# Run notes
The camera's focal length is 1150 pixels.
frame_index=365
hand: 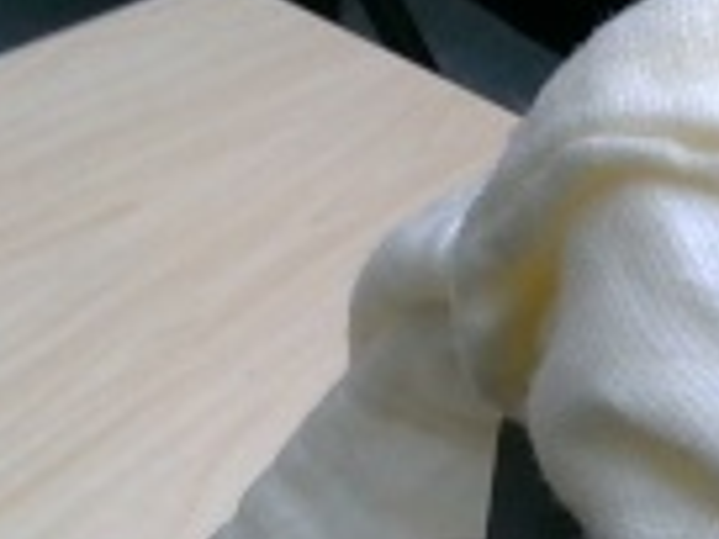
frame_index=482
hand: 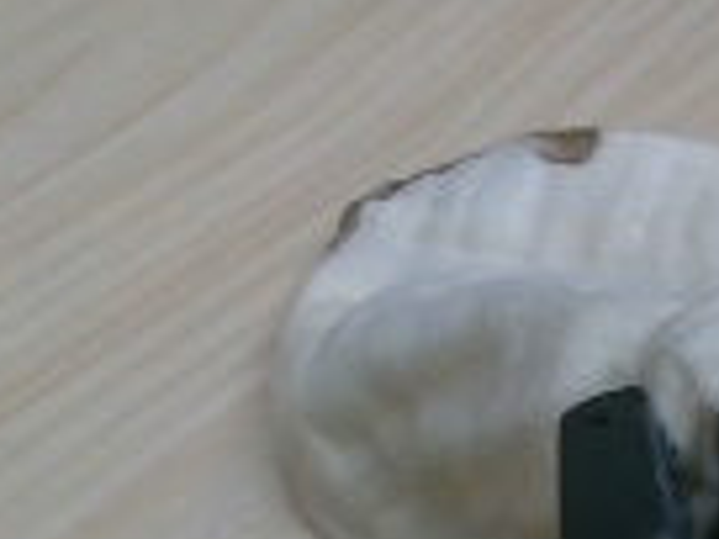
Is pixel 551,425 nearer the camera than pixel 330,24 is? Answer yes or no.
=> yes
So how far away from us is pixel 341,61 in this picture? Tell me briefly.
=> Pixel 341,61 lies at roughly 24.9 centimetres from the camera.
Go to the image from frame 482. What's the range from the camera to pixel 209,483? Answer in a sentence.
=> The distance between the camera and pixel 209,483 comes out to 18.5 centimetres.
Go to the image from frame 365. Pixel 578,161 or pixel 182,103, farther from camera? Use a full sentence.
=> In terms of distance to the camera, between pixel 578,161 and pixel 182,103 the larger belongs to pixel 182,103.
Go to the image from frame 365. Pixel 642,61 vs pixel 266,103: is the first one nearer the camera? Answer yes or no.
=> yes
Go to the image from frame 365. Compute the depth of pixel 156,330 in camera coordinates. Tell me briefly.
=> Pixel 156,330 sits 42.5 centimetres from the camera.
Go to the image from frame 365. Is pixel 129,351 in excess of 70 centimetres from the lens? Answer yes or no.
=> no
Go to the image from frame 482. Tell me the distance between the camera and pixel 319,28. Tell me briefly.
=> In camera coordinates, pixel 319,28 has a depth of 25.5 centimetres.
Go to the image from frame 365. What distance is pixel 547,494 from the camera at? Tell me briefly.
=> The camera sees pixel 547,494 at a depth of 9.1 centimetres.
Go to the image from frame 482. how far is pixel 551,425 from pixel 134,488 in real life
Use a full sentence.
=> Measured point to point, pixel 134,488 and pixel 551,425 are 7.6 centimetres apart.
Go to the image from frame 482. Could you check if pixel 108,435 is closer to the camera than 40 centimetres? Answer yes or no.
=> yes
